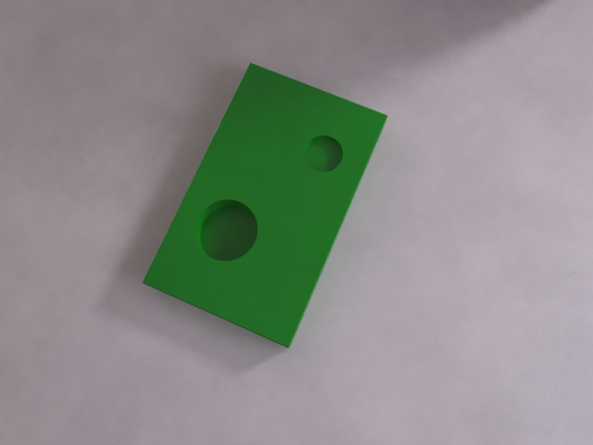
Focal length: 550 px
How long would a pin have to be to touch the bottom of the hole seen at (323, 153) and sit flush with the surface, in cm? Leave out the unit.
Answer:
0.4
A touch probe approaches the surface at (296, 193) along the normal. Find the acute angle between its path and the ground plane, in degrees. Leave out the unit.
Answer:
90
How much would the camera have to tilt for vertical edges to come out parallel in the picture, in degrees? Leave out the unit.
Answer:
77
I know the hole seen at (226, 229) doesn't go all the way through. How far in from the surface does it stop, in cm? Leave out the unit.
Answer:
1.2
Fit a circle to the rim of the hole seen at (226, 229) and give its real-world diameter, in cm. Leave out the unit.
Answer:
2.9
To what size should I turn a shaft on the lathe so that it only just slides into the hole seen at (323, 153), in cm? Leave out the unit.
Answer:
1.8
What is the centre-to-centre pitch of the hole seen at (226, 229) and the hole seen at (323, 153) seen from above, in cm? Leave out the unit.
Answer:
5.7
